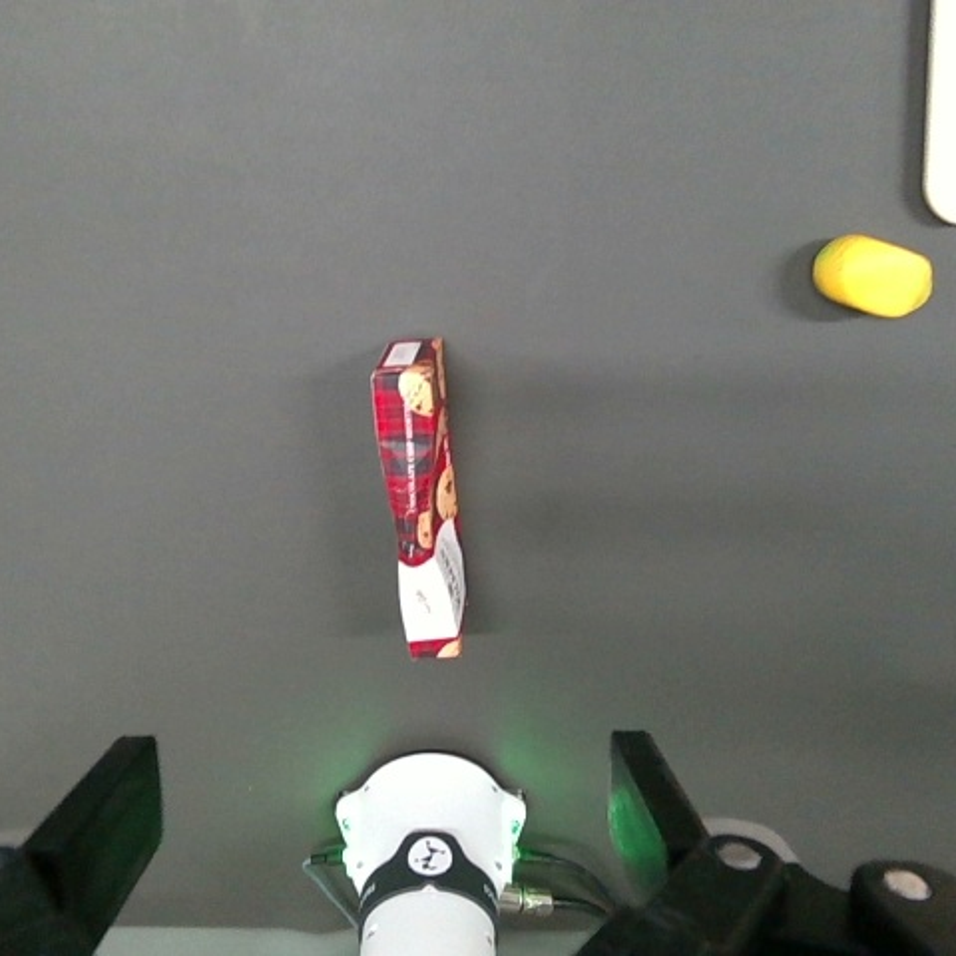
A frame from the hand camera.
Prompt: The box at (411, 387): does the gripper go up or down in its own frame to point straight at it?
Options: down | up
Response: up

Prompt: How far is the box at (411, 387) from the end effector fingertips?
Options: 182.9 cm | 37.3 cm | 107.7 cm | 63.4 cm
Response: 37.3 cm

